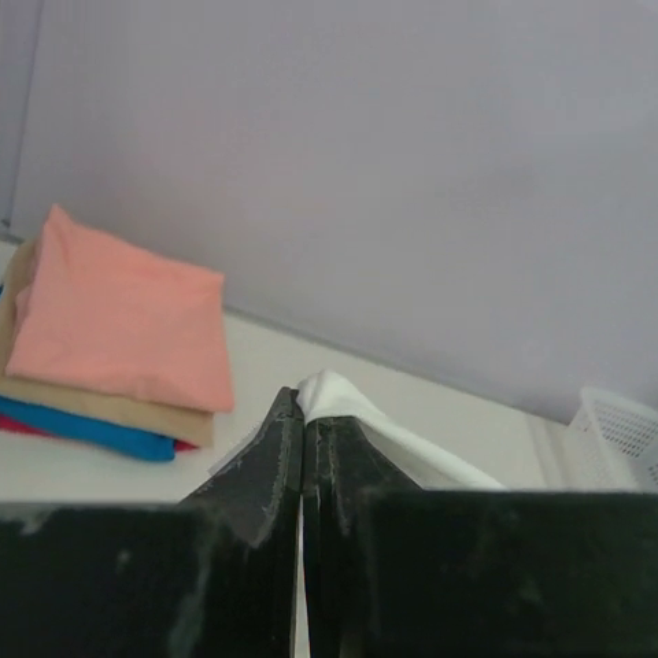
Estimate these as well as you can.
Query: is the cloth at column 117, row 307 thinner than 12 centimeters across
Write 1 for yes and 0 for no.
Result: 0
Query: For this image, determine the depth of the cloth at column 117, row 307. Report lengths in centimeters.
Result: 64.8 centimeters
